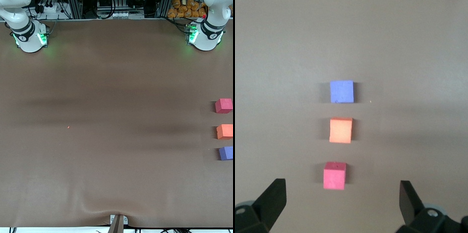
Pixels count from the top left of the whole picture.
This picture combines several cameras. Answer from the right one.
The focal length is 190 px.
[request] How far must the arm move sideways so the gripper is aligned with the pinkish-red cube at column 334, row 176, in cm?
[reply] left 5 centimeters
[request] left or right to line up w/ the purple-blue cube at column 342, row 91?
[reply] left
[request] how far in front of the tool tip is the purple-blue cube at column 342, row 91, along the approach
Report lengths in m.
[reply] approximately 0.37 meters
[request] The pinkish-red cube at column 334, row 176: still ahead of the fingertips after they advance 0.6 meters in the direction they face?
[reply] no
